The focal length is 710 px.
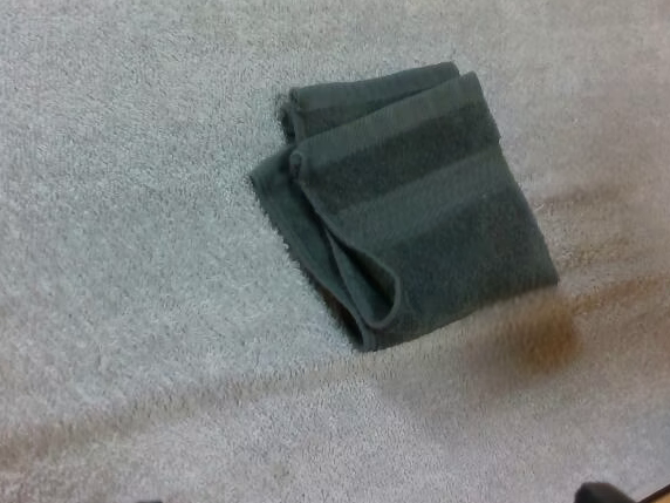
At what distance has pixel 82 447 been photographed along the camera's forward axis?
0.995ft

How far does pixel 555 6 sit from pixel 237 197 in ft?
0.991

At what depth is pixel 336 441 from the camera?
35.4cm

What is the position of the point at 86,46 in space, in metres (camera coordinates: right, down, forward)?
(-0.121, -0.100, 0.355)

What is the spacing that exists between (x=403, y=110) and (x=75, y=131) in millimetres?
176

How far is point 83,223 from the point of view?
33.0cm

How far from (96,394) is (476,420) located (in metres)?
0.201

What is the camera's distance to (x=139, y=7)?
37.4 cm

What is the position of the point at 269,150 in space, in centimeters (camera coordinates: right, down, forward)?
(-3.5, -5.4, 38.4)

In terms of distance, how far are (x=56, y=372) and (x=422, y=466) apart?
186 mm

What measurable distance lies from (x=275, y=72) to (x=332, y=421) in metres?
0.192

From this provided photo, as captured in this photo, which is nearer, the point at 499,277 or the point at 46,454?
the point at 46,454

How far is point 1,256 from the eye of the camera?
12.24 inches

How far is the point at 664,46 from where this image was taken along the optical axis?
0.572 meters

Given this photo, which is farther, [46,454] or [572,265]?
[572,265]

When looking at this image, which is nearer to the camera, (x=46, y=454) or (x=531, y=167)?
(x=46, y=454)

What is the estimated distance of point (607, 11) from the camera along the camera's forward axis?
0.551 m

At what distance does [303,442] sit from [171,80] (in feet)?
0.639

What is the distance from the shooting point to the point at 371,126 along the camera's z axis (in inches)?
15.66

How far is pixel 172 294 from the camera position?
13.33 inches

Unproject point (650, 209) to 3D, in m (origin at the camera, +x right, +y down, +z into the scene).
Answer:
(0.224, -0.030, 0.508)
